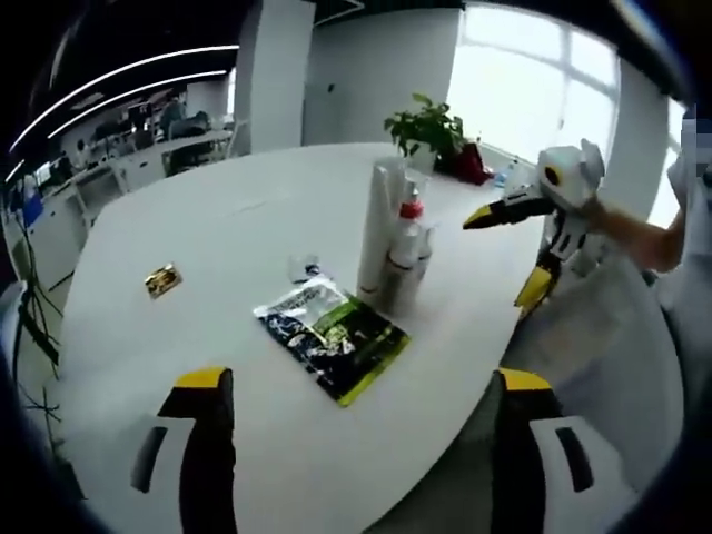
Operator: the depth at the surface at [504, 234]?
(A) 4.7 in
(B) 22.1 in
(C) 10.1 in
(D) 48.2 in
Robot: B
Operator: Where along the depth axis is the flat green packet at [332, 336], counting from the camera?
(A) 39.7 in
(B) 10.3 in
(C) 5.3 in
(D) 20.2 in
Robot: B
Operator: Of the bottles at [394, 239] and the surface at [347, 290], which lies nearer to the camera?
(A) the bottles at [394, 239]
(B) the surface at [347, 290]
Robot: A
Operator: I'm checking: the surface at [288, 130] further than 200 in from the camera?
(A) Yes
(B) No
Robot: B
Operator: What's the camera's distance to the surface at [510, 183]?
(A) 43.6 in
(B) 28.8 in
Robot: A
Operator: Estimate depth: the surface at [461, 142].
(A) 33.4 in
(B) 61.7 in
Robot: A
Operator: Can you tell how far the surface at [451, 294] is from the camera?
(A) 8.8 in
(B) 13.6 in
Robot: B
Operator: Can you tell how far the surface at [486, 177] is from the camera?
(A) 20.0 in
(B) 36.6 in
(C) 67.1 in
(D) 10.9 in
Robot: B
